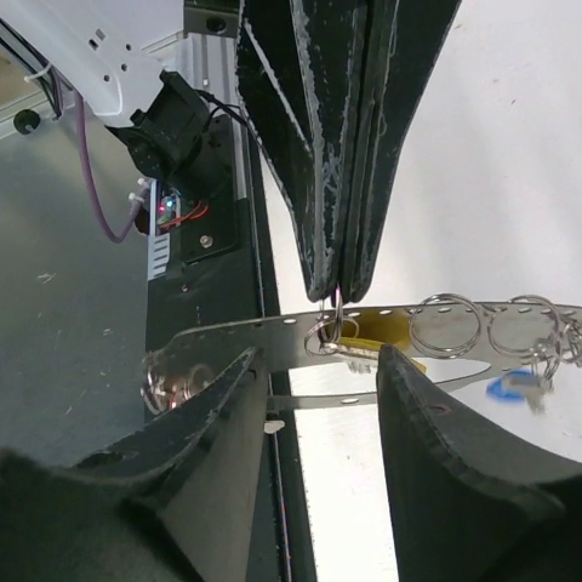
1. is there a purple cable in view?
Yes, on the left.
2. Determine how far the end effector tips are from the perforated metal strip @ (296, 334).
Around 0.017 m, I'd say.
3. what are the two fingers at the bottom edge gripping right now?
Nothing visible, they're open.
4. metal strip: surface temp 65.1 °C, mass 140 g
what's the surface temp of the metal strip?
The metal strip's surface temp is 65.1 °C.
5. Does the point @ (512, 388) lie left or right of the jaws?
Confirmed: right.
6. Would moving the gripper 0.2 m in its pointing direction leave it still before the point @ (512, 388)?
no
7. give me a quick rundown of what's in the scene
A shiny metal strip with holes and several metal rings runs across the view, with a yellow piece and a blurry blue piece near it. Dark gripper fingers come in from the bottom, and a worn black tool or gripper points down from the top. Behind them are a white surface, a grey surface and part of a white robot arm with cables.
